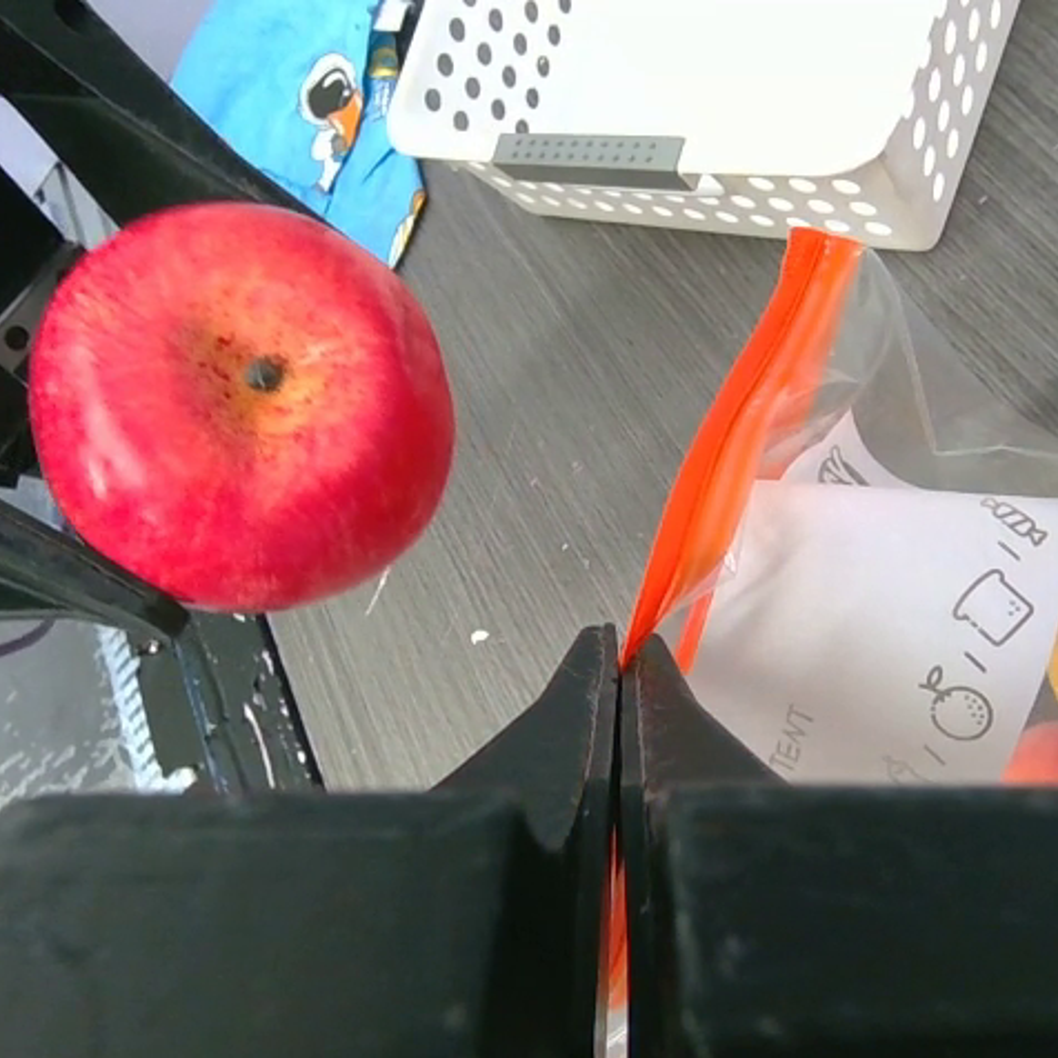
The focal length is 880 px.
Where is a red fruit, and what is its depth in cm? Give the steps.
Pixel: (241, 401)
Endpoints: (190, 207), (290, 606)
Span in pixels = sqrt((290 - 190)**2 + (606 - 207)**2) = 411 px
Actual span ~ 7.4 cm
Distance from the camera = focal length * actual span / span in pixels = 880 * 7.4 / 411 = 15.8 cm
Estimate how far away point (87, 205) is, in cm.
64.2
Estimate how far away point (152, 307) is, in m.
0.15
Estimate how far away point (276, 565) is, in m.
0.16
